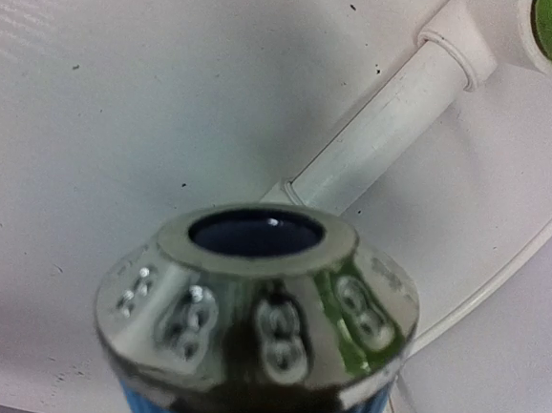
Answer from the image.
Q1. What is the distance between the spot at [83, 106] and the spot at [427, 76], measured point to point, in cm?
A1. Roughly 12.8 cm

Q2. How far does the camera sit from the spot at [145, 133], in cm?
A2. Roughly 11.6 cm

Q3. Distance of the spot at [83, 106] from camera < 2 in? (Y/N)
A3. N

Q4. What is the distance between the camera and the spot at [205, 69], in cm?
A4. Roughly 10.8 cm

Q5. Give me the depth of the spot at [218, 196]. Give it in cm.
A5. Roughly 14.7 cm

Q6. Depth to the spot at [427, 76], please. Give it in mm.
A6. Roughly 112 mm

